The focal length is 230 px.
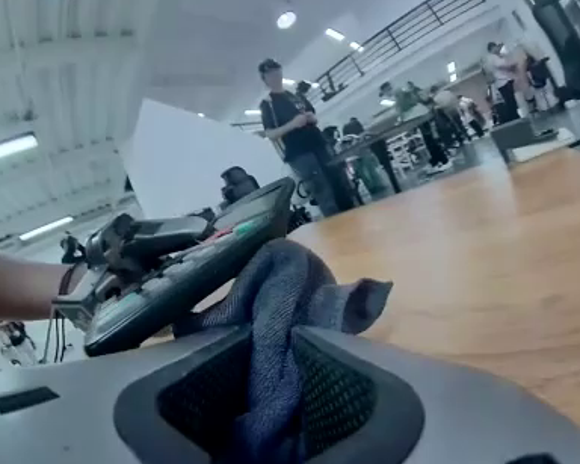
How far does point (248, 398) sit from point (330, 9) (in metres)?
6.950

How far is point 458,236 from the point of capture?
11.49 inches

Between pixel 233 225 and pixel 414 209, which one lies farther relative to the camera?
pixel 414 209

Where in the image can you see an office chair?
(576, 40)

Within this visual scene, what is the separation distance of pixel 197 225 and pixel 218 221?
0.020 m

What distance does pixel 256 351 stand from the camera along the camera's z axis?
0.099 metres

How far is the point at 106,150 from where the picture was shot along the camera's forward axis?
2771 millimetres

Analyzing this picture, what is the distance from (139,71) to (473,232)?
110.73 inches

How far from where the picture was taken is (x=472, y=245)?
0.252 metres

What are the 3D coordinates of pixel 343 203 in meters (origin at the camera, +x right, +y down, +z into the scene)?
(0.474, -0.250, 1.977)

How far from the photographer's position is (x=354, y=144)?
1.461 metres

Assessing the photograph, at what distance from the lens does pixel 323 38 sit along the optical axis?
4840 millimetres

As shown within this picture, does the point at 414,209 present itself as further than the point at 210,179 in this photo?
No

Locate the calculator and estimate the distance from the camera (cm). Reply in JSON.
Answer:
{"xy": [189, 262], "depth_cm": 14.7}

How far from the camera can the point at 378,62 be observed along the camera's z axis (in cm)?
473.8

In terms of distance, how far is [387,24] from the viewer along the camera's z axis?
4133mm

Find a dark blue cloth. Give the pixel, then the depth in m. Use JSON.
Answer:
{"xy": [280, 327], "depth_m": 0.104}

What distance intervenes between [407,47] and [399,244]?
21.058 feet

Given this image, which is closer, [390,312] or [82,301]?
[82,301]

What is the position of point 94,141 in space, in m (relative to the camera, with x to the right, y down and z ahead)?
(-2.908, -1.325, 2.559)
